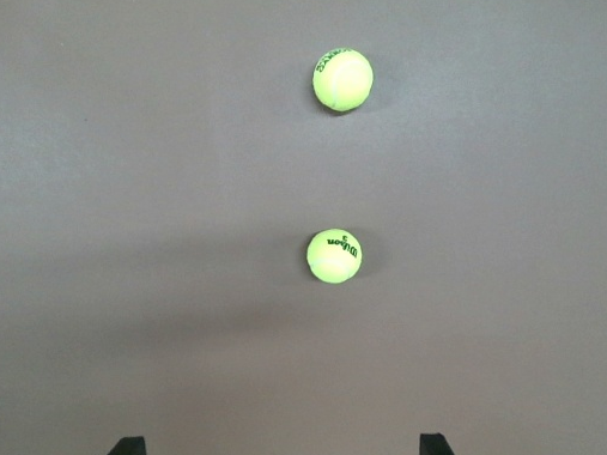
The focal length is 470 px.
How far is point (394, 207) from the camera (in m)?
0.603
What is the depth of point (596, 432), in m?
0.677
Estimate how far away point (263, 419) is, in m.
0.679
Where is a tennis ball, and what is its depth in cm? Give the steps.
Position in the image: (341, 80)
Endpoints: (343, 48), (343, 110)
Apparent size = 110 - 48 = 62 px
Real size ≈ 6.6 cm
Distance from the camera = focal length * real size / apparent size = 470 * 6.6 / 62 = 50.0 cm
